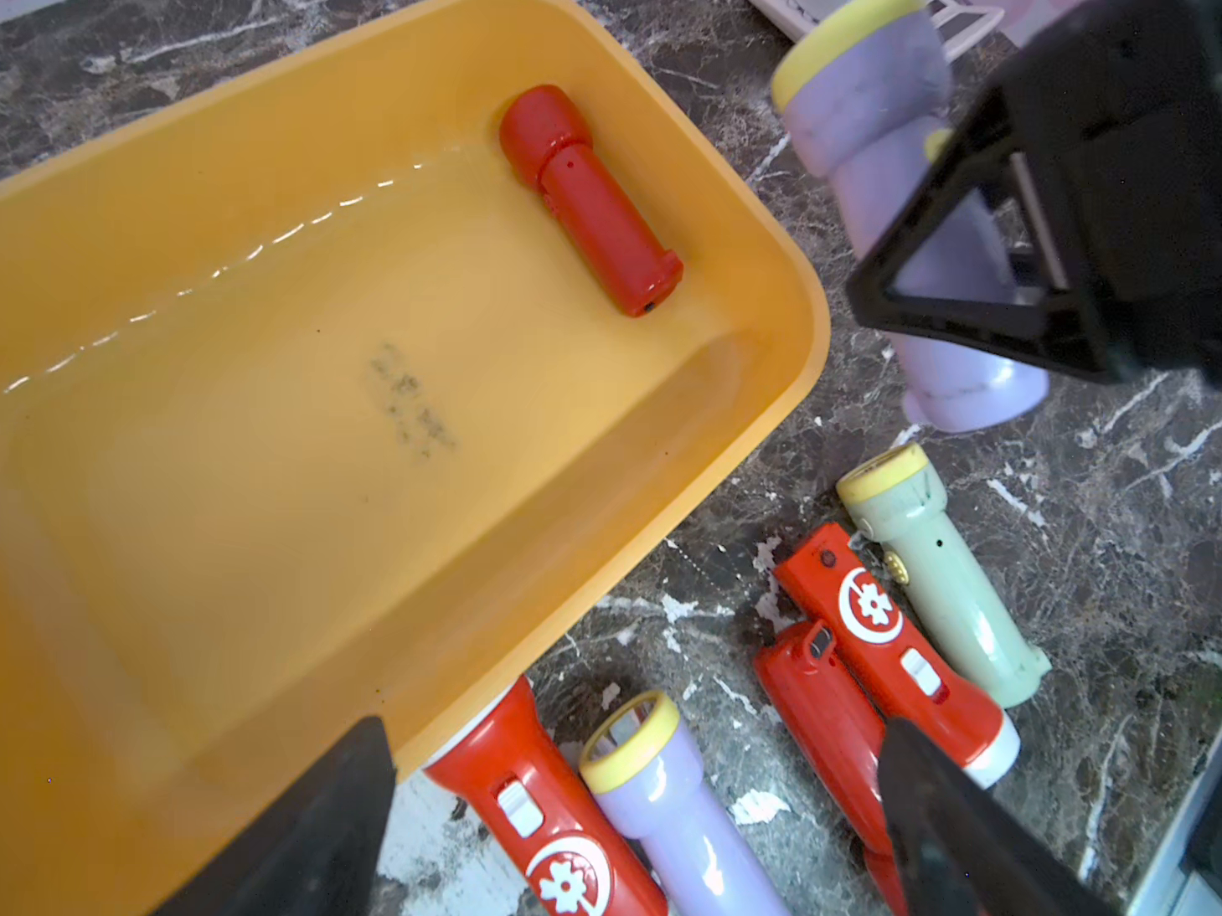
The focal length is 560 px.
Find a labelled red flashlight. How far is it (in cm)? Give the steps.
Position in the image: (547, 141)
Edge pixels: (517, 98), (658, 304)
Span in the image = √((658 - 517)² + (304 - 98)²) = 250 px
Physical span ≈ 12.8 cm
Depth = focal length × physical span / span in the image = 560 × 12.8 / 250 = 28.7 cm
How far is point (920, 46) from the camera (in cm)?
15.3
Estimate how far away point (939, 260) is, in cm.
15.0
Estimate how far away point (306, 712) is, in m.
0.233
